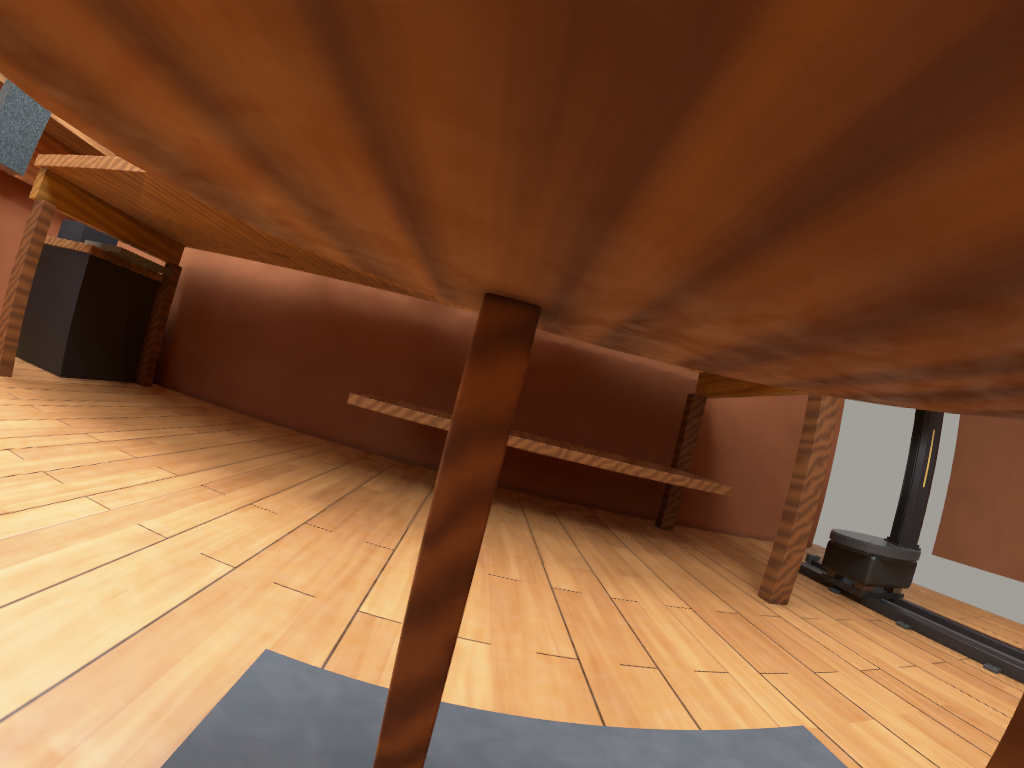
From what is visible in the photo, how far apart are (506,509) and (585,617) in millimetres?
1042

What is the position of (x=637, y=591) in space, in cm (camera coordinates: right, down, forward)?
(34.9, 57.8, 126.1)

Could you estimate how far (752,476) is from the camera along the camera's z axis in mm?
2658

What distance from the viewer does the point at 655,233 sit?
0.125 meters

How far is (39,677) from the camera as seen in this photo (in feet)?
0.909

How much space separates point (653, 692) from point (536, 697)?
219mm

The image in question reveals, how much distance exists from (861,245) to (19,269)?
2.348 metres

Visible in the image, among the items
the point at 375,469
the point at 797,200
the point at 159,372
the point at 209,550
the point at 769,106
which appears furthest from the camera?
the point at 159,372

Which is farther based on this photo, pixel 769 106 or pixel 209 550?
pixel 209 550

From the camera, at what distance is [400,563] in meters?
1.065

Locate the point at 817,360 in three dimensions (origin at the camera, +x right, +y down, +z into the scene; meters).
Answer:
(0.140, -0.011, 0.196)

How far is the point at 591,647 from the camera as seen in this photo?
2.769 feet

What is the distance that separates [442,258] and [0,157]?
2.561m

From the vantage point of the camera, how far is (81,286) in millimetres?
1664

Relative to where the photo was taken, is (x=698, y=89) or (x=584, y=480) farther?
(x=584, y=480)

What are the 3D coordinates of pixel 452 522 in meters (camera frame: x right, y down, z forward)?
(-0.030, 0.069, 0.239)

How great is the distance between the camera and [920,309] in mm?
107

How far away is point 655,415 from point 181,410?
2464 mm

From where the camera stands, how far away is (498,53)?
0.068 metres

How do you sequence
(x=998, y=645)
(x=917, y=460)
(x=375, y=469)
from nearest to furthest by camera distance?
(x=998, y=645) < (x=917, y=460) < (x=375, y=469)

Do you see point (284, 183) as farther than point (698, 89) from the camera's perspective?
Yes

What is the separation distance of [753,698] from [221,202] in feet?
3.273

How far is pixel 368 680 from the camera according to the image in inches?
22.22
